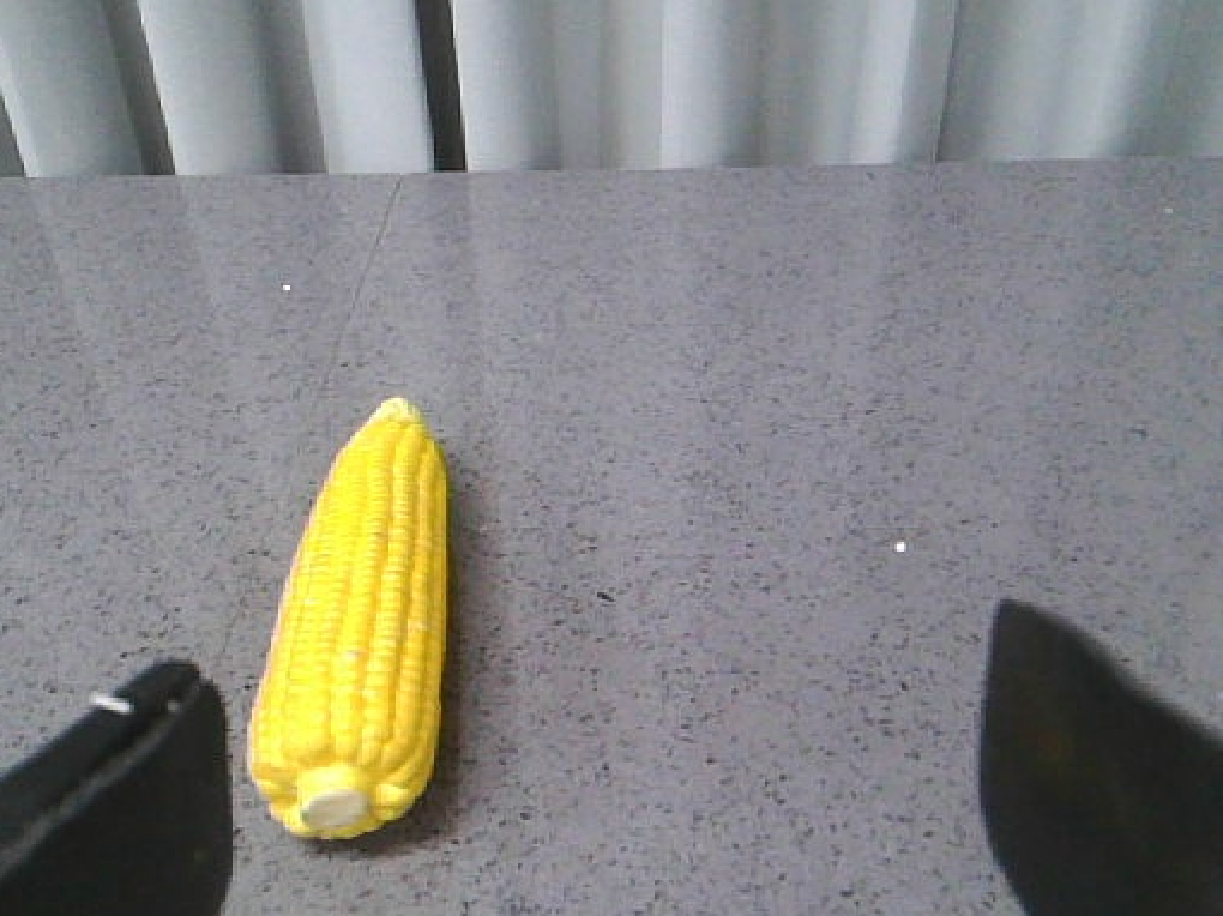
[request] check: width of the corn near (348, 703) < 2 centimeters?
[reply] Nope
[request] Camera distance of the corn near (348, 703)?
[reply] 30.1 centimeters
